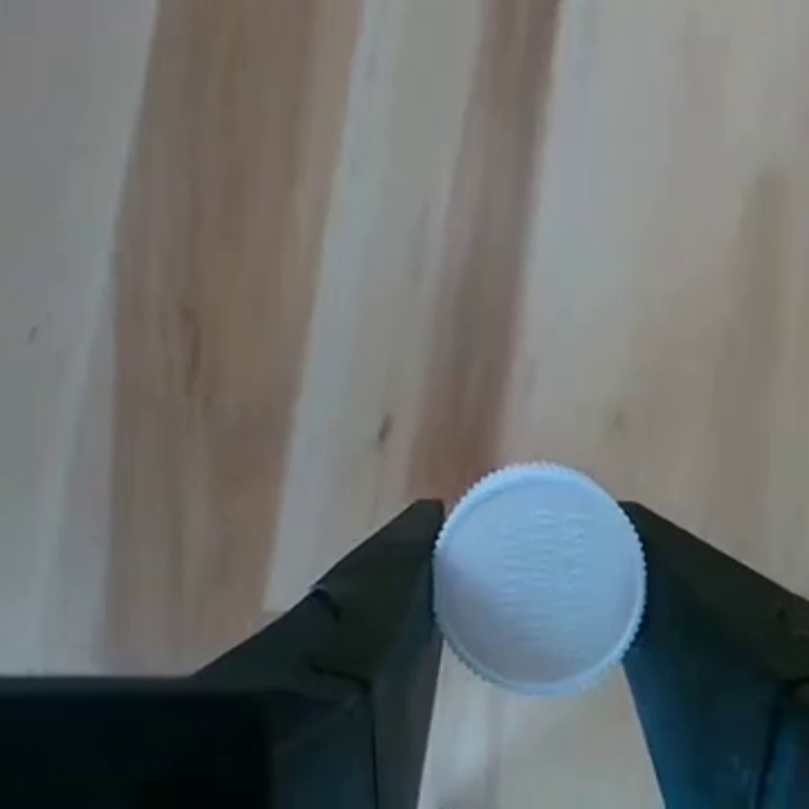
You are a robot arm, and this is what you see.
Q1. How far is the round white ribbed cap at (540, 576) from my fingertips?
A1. roughly 2.9 cm

